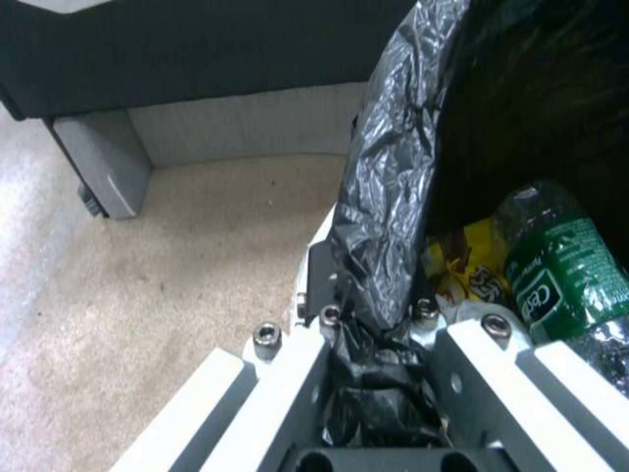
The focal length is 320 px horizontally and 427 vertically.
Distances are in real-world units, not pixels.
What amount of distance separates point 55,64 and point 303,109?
0.401 meters

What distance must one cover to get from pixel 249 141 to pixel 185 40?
0.280 m

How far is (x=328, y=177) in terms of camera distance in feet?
2.220

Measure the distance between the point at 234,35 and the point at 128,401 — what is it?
0.418 metres

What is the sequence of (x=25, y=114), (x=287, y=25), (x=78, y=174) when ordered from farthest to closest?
(x=78, y=174) > (x=25, y=114) > (x=287, y=25)

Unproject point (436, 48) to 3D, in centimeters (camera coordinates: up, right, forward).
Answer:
(5.6, 4.6, 12.2)

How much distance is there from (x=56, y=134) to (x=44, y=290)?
0.222 meters

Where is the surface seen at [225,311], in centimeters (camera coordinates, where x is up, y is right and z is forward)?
(-8.3, -14.7, 53.5)

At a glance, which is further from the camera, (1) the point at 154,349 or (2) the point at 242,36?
(1) the point at 154,349

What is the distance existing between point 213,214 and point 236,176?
9.0cm

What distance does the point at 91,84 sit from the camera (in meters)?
0.471

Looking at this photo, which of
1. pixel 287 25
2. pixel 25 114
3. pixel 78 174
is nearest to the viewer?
pixel 287 25

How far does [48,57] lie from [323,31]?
0.377 meters

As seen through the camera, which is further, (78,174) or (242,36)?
(78,174)

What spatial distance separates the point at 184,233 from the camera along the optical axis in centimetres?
63.2

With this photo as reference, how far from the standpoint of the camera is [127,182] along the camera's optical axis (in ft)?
2.098

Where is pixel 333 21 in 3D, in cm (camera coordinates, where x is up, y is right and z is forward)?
(22.0, 2.6, 42.4)

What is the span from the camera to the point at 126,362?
504mm

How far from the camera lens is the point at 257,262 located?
1.909ft

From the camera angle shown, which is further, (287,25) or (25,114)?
(25,114)

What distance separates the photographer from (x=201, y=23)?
16.59 inches

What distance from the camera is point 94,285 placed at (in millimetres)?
587

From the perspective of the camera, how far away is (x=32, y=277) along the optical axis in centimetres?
60.9
